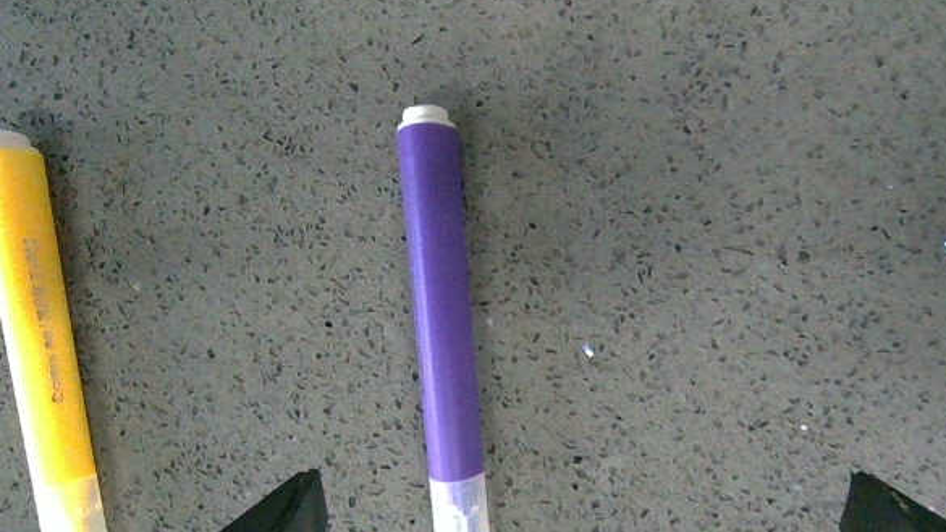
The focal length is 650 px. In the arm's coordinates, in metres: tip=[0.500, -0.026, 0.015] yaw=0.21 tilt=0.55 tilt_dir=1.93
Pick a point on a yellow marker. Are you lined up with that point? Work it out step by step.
Yellow marker: pixel (34, 304)
Spot straight below the gripper: (571, 447)
Error right in the image ≈ -0.145 m
Error up in the image ≈ 0.035 m
Image right, in the arm's axes = (cos(yaw), sin(yaw)) = (cos(0.21), sin(0.21)) = (0.978, 0.208)
Image up, in the arm's axes = (-sin(yaw), cos(yaw)) = (-0.208, 0.978)
Move = error right × image right + error up × image up = -0.145 × (0.978, 0.208) + 0.035 × (-0.208, 0.978) = (-0.149, 0.004) m
New position = tip + move = (0.500, -0.026) + (-0.149, 0.004) = (0.351, -0.022) m
Distance to move = √((-0.149)² + 0.004²) = 0.149 m
Lined up (within 0.02 m)? 0.149 ≥ 0.02, so no
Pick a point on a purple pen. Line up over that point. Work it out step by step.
Purple pen: pixel (429, 143)
Spot straight below the gripper: (571, 447)
Error right in the image ≈ -0.038 m
Error up in the image ≈ 0.078 m
Image right, in the arm's axes = (cos(yaw), sin(yaw)) = (cos(0.21), sin(0.21)) = (0.978, 0.208)
Image up, in the arm's axes = (-sin(yaw), cos(yaw)) = (-0.208, 0.978)
Move = error right × image right + error up × image up = -0.038 × (0.978, 0.208) + 0.078 × (-0.208, 0.978) = (-0.053, 0.068) m
New position = tip + move = (0.500, -0.026) + (-0.053, 0.068) = (0.447, 0.042) m
Distance to move = √((-0.053)² + 0.068²) = 0.086 m
Lined up to begin with (within 0.02 m)? 0.086 ≥ 0.02, so no
